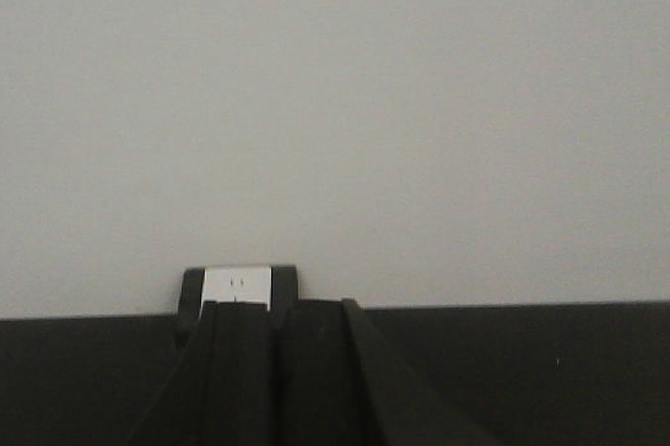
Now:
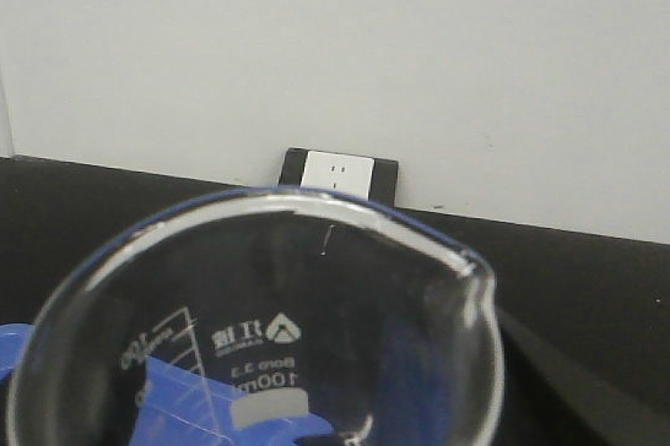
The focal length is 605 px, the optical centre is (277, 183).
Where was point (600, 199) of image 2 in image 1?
[486, 272]
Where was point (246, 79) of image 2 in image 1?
[132, 207]
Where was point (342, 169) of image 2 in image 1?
[241, 282]
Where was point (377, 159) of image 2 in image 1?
[274, 267]
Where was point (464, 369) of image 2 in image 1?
out of view
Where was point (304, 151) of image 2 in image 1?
[201, 270]
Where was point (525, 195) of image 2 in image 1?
[419, 279]
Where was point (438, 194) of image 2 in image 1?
[338, 291]
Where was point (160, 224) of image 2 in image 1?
moved
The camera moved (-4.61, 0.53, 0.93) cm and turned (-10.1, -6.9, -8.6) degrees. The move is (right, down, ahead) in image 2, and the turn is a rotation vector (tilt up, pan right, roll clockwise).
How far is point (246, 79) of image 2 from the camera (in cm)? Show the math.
In image 1: (132, 207)
Lens distortion: small
Without the rotation = (132, 207) rotated by (10.1, 6.9, 8.6) degrees = (212, 84)
Shift in x = 212 - 246 = -34 px
Pixels from centre = 212 - 277 = -65 px
Depth = (focal length * move right - pixels from centre * move ahead) / shift = (605 * (-4.61) - (-65) * 0.93) / (-34) = (-2789.05 - (-60.45)) / (-34) = -2728.6 / (-34) = 80.3 cm
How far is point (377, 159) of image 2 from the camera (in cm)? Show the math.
In image 1: (274, 267)
Lens distortion: small
Without the rotation = (274, 267) rotated by (10.1, 6.9, 8.6) degrees = (342, 164)
Shift in x = 342 - 377 = -35 px
Pixels from centre = 342 - 277 = 65 px
Depth = (focal length * move right - pixels from centre * move ahead) / shift = (605 * (-4.61) - 65 * 0.93) / (-35) = (-2789.05 - 60.45) / (-35) = -2849.5 / (-35) = 81.4 cm
